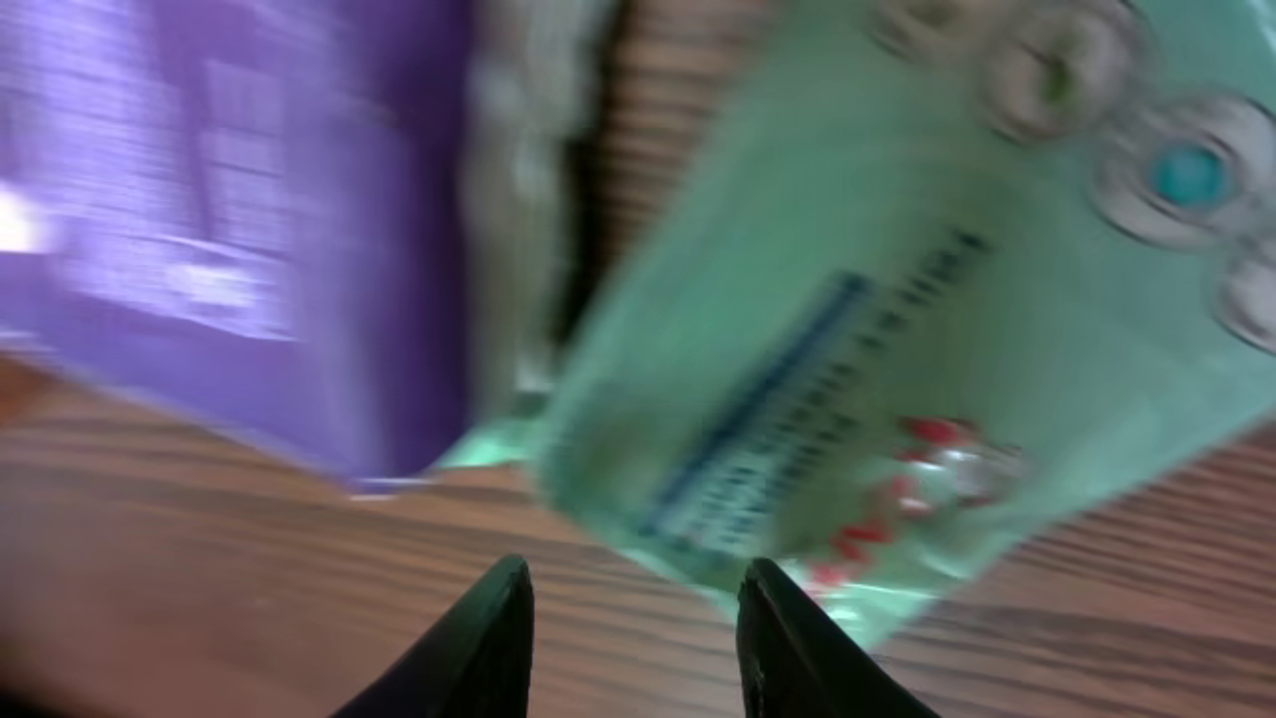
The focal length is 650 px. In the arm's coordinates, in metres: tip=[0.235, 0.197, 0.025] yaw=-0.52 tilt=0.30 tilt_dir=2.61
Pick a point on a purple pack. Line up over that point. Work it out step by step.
Purple pack: at (232, 250)
Going straight down, the gripper lands at: (661, 520)
Gap right in the image: about -0.038 m
Gap up in the image: about 0.053 m
Image right, in the arm's axes = (cos(yaw), sin(yaw)) = (cos(-0.52), sin(-0.52)) = (0.868, -0.497)
Image up, in the arm's axes = (-sin(yaw), cos(yaw)) = (0.497, 0.868)
Move = gap right * image right + gap up * image up = -0.038 * (0.868, -0.497) + 0.053 * (0.497, 0.868) = (-0.007, 0.065) m
Target = tip + move = (0.235, 0.197) + (-0.007, 0.065) = (0.228, 0.262) m
Distance to move = sqrt((-0.007)^2 + 0.065^2) = 0.065 m
Lined up before moving (within 0.02 m)? 0.065 >= 0.02, so no
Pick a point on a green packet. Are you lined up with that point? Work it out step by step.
Green packet: at (932, 328)
Going straight down, the gripper lands at: (661, 520)
Gap right in the image: about 0.037 m
Gap up in the image: about 0.036 m
Image right, in the arm's axes = (cos(yaw), sin(yaw)) = (cos(-0.52), sin(-0.52)) = (0.868, -0.497)
Image up, in the arm's axes = (-sin(yaw), cos(yaw)) = (0.497, 0.868)
Move = gap right * image right + gap up * image up = 0.037 * (0.868, -0.497) + 0.036 * (0.497, 0.868) = (0.050, 0.013) m
Target = tip + move = (0.235, 0.197) + (0.050, 0.013) = (0.285, 0.210) m
Distance to move = sqrt(0.050^2 + 0.013^2) = 0.052 m
Lined up (within 0.02 m)? 0.052 >= 0.02, so no
